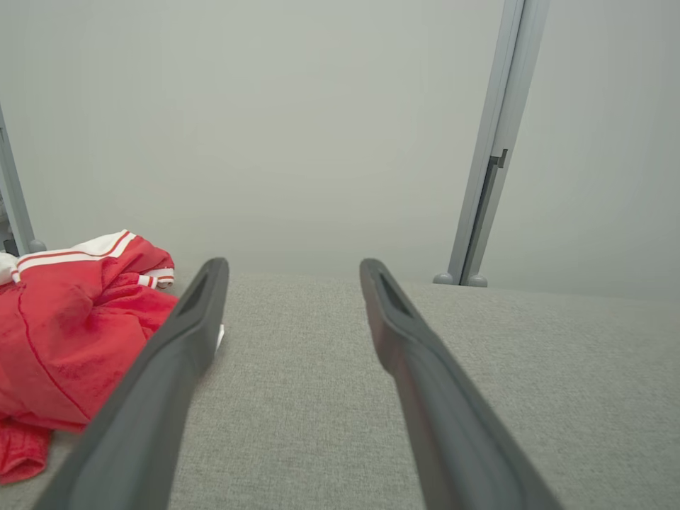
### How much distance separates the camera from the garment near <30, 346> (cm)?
17.0 centimeters from the camera.

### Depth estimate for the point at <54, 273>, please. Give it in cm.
Approximately 24.1 centimeters.

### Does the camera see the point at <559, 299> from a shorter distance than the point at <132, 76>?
Yes.

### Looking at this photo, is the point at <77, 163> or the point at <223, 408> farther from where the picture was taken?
It would be the point at <77, 163>.

